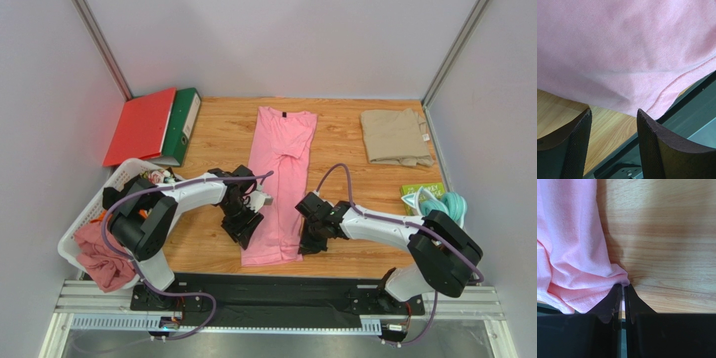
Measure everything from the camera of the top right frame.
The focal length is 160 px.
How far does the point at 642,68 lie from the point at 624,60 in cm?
1.7

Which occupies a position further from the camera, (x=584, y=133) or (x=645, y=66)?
(x=645, y=66)

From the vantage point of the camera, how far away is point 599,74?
4.80 inches

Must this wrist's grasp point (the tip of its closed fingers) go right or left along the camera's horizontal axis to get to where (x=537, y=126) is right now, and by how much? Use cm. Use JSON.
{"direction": "left", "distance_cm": 6.4}

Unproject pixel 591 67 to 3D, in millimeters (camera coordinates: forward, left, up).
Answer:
(115, 25, 16)

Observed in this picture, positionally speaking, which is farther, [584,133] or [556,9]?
[584,133]

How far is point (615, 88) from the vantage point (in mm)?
138

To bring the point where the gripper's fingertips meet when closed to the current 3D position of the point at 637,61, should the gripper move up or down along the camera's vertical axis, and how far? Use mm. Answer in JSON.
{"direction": "up", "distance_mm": 42}

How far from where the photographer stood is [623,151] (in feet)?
0.831

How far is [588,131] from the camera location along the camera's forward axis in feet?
0.416

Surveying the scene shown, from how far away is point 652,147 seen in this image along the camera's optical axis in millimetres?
85

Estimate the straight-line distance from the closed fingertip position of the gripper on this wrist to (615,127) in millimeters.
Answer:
48

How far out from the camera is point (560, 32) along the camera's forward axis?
3.56 inches

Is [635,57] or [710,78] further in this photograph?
[710,78]

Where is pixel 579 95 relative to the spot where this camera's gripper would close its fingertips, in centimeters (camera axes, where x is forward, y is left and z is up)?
(-2.2, 2.6, 1.6)

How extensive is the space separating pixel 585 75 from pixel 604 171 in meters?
0.213

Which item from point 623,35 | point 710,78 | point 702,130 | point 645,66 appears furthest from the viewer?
point 702,130

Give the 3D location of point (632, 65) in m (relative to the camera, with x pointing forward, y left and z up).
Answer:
(0.127, -0.005, 0.019)

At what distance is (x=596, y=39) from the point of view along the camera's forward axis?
0.340 ft

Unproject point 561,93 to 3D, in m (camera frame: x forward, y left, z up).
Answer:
(0.119, 0.050, -0.003)

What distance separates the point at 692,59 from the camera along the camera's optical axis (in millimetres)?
137

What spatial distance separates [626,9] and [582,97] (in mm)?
73

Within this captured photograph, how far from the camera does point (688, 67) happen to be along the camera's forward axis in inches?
5.59

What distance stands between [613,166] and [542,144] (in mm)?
234

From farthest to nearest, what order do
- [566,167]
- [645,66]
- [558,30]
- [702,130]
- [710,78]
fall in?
[702,130] > [710,78] > [645,66] > [558,30] > [566,167]

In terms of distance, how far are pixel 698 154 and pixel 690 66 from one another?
111 millimetres
